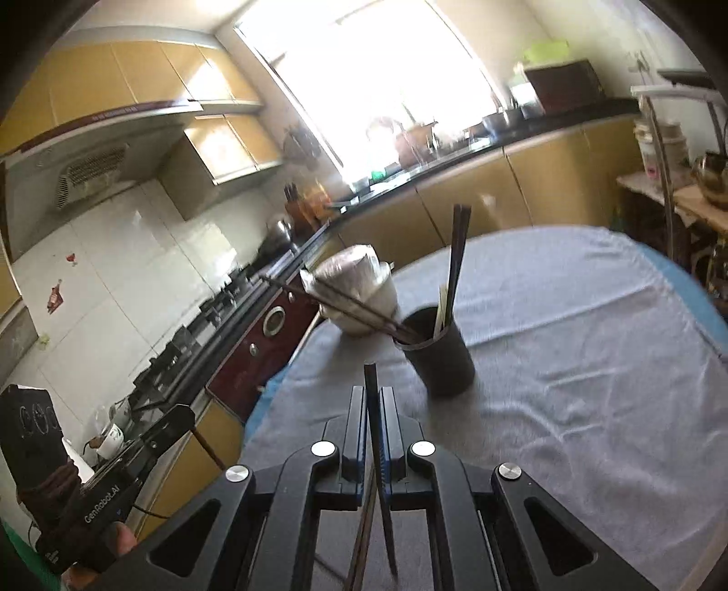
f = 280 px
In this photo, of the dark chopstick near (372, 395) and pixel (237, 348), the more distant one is pixel (237, 348).
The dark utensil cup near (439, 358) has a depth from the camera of 32 cm.
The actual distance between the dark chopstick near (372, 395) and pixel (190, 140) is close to 144 cm.
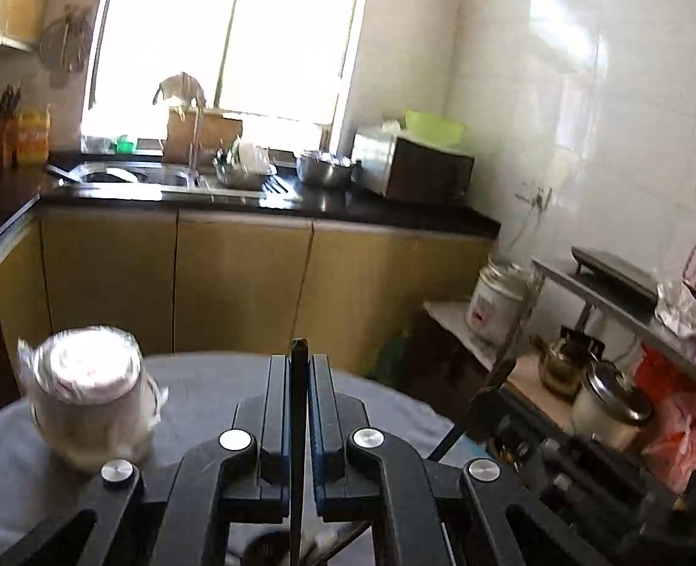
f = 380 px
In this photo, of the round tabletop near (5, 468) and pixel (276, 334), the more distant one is pixel (276, 334).
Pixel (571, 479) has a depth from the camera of 11 cm.
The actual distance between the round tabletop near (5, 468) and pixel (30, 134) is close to 133 cm.
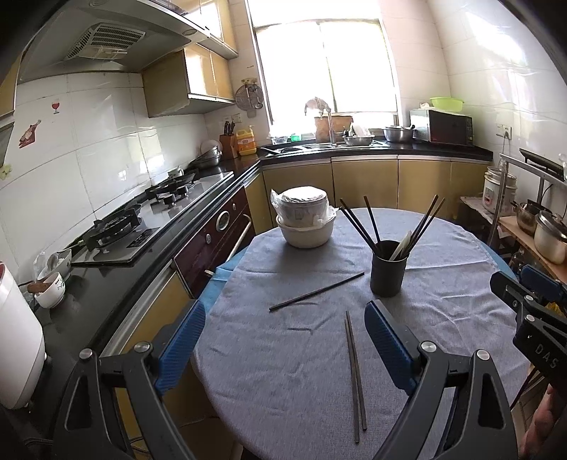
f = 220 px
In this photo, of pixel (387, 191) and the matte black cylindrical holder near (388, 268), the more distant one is pixel (387, 191).
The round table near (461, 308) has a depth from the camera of 34 cm.
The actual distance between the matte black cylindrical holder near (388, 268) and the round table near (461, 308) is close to 21 cm.
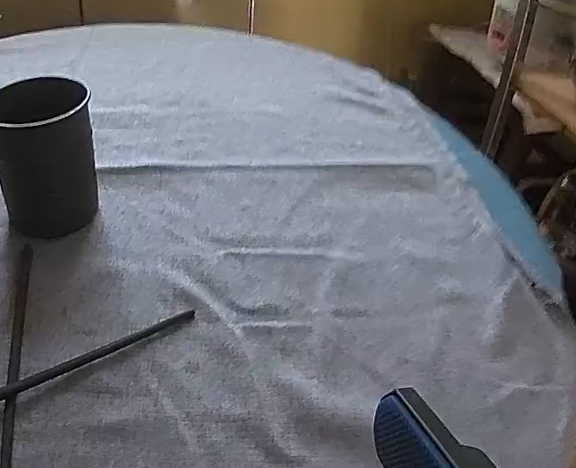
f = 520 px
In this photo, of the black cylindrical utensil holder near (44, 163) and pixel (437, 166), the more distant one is pixel (437, 166).
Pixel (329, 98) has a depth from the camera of 60 cm.
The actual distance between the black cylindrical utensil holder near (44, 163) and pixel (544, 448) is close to 39 cm.
